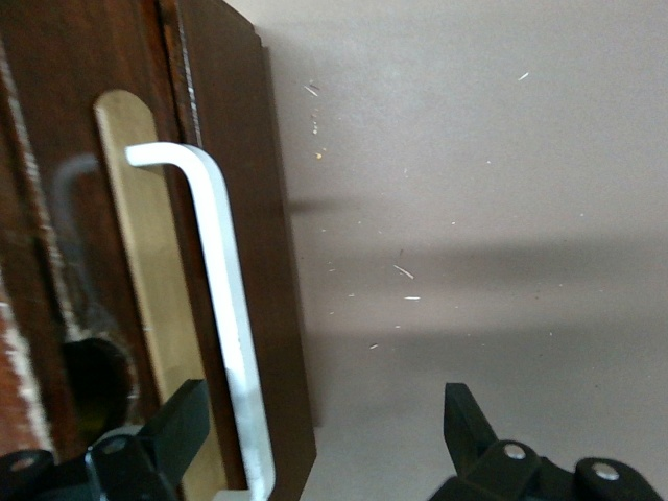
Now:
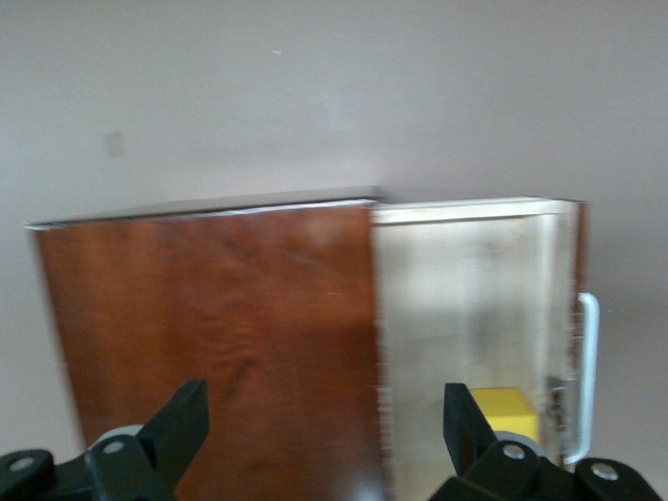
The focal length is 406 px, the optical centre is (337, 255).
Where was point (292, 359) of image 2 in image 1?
out of view
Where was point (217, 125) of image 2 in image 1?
out of view
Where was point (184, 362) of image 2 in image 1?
out of view
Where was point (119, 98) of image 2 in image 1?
out of view
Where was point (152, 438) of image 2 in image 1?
on the gripper
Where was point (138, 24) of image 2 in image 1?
out of view
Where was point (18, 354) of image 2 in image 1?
out of view
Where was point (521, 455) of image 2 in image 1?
on the gripper
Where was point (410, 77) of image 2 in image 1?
out of view
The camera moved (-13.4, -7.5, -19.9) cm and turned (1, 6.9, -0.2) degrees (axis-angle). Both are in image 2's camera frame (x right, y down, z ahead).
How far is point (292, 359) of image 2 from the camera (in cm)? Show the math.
Same point in image 1: out of view, so can't triangulate
Depth by eye: about 30.5 cm
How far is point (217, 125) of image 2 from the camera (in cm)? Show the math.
Same point in image 1: out of view, so can't triangulate
Depth by eye: about 48.2 cm
